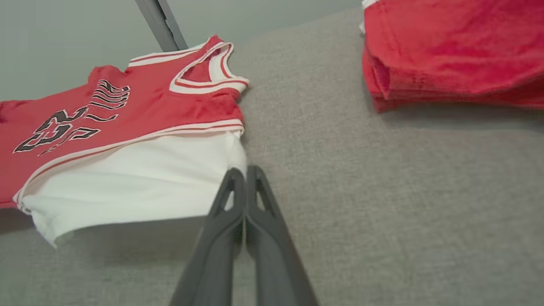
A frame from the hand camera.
Please report the distance between the lens and the spot at pixel (82, 118).
A. 27.8cm
B. 54.4cm
C. 106.5cm
A. 27.8cm

Please report the distance between the lens and the spot at pixel (166, 178).
A. 6.0cm
B. 10.1cm
C. 16.8cm
C. 16.8cm

Please report the distance between the lens and the spot at pixel (384, 50).
A. 6.1cm
B. 20.1cm
C. 3.3cm
D. 11.1cm
B. 20.1cm

Please report the distance between the lens and the spot at pixel (339, 98).
A. 79.6cm
B. 42.0cm
C. 11.7cm
D. 22.2cm
D. 22.2cm

Please report the distance between the lens and the spot at pixel (188, 104).
A. 24.1cm
B. 13.2cm
A. 24.1cm

